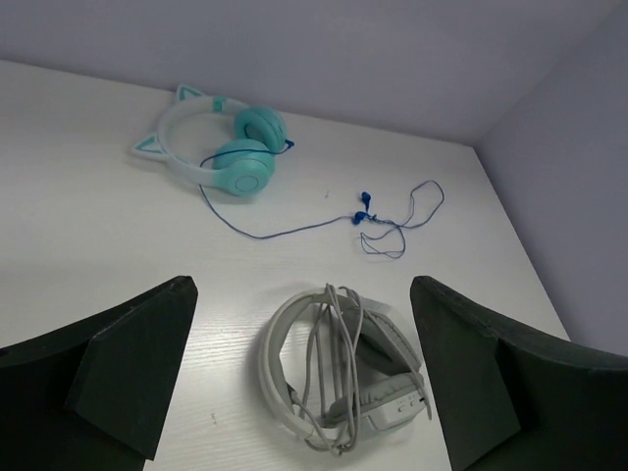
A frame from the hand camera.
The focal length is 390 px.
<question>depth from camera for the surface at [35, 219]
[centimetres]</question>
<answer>Roughly 44.2 centimetres.</answer>
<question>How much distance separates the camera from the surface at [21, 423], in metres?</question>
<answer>Maybe 0.063 metres.</answer>
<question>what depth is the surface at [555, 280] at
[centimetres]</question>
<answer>76.8 centimetres, roughly.</answer>
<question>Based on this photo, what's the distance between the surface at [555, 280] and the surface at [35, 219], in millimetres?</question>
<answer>That's roughly 879 millimetres.</answer>
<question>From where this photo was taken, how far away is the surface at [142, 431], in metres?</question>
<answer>Somewhere near 0.105 metres.</answer>
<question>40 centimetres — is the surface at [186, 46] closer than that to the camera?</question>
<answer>nope</answer>
